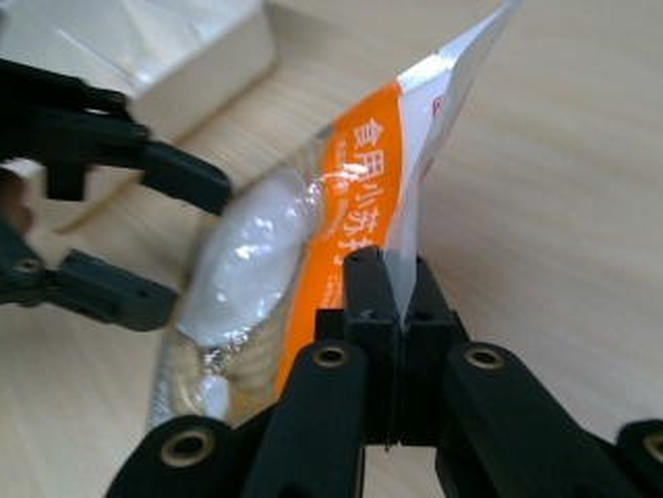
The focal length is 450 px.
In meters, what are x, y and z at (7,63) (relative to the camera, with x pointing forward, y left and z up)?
(0.183, 0.132, 0.076)

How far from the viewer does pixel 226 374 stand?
19.1 cm

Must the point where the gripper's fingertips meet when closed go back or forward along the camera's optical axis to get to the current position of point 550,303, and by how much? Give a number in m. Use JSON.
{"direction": "forward", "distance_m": 0.078}

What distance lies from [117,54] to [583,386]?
417mm

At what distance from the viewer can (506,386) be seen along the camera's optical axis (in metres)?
0.063

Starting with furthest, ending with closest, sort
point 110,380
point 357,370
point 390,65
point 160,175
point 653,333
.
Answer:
point 390,65 > point 110,380 > point 160,175 > point 653,333 > point 357,370

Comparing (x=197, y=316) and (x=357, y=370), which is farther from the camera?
(x=197, y=316)

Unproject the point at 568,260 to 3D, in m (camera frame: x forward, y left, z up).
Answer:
(0.198, -0.105, -0.005)

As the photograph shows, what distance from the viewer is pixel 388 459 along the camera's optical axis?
174 mm

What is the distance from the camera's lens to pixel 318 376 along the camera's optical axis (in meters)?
0.067

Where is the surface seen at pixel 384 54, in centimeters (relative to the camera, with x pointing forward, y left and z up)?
(31.8, -3.7, 13.7)

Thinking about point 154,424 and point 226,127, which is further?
point 226,127

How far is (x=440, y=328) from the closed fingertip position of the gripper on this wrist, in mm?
39

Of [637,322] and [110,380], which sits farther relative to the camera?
[110,380]

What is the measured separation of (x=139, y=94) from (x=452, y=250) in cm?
21.4

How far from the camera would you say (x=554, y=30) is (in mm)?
285

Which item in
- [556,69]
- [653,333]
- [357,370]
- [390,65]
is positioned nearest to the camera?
[357,370]

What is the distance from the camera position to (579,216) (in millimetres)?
209

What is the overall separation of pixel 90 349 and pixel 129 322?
109mm

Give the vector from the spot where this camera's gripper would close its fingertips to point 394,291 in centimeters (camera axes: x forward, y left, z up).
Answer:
(-2.2, -0.3, 0.0)

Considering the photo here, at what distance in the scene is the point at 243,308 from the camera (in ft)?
0.631

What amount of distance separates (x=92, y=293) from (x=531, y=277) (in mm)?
176

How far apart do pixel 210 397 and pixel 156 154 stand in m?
0.109

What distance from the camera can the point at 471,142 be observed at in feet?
0.824

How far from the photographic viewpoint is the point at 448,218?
22.7 cm

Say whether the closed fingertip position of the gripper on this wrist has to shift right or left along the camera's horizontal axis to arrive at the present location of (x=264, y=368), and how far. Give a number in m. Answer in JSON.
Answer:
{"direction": "left", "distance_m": 0.037}

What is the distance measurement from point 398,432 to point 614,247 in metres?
0.164
